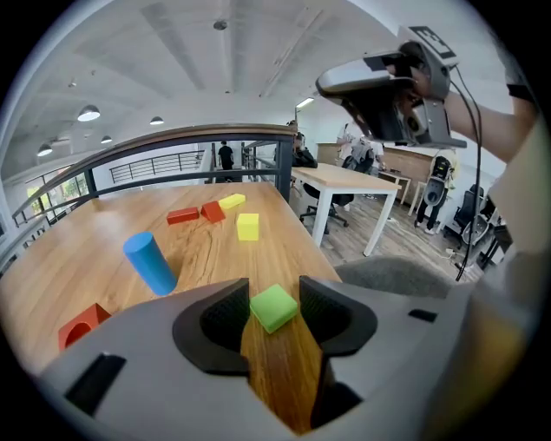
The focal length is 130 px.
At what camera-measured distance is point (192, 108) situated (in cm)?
321.5

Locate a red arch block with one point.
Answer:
[82, 321]

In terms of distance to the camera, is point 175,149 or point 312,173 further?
point 175,149

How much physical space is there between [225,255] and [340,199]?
1.621 meters

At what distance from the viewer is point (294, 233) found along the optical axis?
0.696 ft

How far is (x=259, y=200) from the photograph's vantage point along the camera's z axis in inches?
13.10

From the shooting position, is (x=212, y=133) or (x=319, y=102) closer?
(x=212, y=133)

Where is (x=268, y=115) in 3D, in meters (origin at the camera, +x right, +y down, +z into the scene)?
(-0.260, -4.047, 4.199)

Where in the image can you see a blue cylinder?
[151, 264]

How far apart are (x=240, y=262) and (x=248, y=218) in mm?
64

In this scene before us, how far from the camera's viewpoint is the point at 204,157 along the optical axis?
429.6 cm

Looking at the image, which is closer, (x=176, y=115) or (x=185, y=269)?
(x=185, y=269)

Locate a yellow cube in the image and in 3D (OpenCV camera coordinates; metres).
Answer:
(246,227), at (-0.040, 0.009, 0.179)

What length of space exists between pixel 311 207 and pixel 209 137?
180.4cm

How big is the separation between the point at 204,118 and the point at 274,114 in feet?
8.728

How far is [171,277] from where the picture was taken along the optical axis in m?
0.110

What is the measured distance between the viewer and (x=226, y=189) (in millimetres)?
396

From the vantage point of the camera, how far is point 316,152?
5.587 meters

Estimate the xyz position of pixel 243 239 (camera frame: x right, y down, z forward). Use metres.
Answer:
(-0.047, 0.028, 0.189)

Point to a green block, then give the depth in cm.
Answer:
(272, 306), 9.4 cm

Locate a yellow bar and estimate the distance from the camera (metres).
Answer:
(230, 200), 0.287 metres

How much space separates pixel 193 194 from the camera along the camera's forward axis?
13.98 inches
